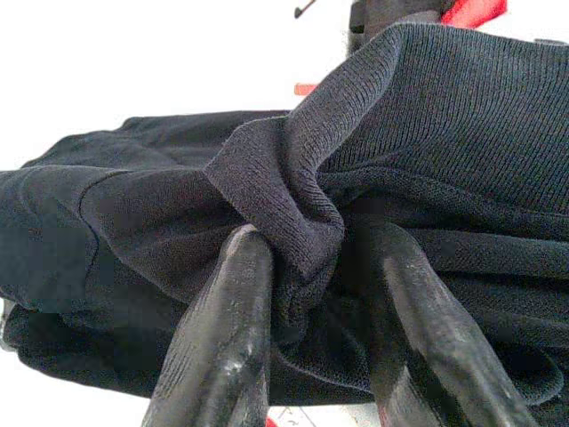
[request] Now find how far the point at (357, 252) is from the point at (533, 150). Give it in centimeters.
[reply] Somewhere around 4.7 centimeters.
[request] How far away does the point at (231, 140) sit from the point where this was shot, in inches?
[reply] The camera is 3.0 inches from the point at (231, 140).
